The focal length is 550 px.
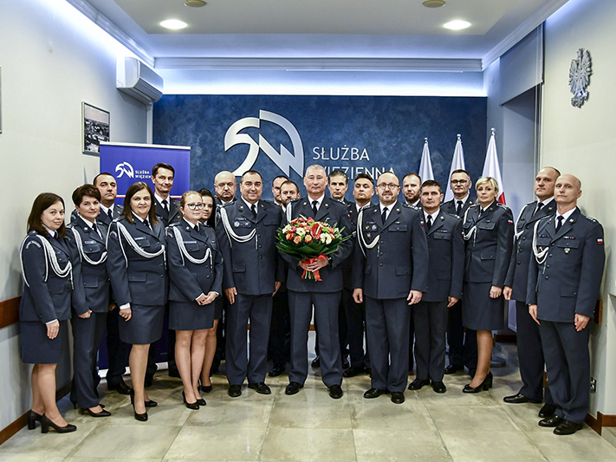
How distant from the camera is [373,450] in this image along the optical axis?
3.67 meters

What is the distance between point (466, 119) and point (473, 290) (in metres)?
3.57

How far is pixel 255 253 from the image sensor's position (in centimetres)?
463

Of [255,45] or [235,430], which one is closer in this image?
[235,430]

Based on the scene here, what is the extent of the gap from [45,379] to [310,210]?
236 cm

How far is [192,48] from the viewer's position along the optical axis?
7106 mm

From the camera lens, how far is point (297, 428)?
4.02 m

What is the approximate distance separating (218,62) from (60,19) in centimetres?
282

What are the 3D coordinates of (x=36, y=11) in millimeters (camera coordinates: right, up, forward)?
(-2174, 1757, 4413)

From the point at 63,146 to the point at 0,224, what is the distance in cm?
134

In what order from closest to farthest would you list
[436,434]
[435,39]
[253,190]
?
1. [436,434]
2. [253,190]
3. [435,39]

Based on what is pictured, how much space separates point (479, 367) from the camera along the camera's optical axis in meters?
4.89

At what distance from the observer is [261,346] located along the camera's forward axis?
4.81 metres

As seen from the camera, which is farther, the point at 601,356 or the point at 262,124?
the point at 262,124

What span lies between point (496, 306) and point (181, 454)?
111 inches

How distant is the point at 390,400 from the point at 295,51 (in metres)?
4.62

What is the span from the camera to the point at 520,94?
647 cm

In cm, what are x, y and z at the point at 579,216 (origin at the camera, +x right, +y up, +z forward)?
(196, 11, 398)

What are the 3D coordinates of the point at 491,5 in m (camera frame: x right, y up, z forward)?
(1.61, 1.97, 4.82)

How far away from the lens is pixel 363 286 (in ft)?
15.6

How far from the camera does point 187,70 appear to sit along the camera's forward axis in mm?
7746

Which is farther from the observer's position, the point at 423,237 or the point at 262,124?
the point at 262,124

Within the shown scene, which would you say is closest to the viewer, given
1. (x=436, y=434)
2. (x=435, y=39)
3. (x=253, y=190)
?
(x=436, y=434)
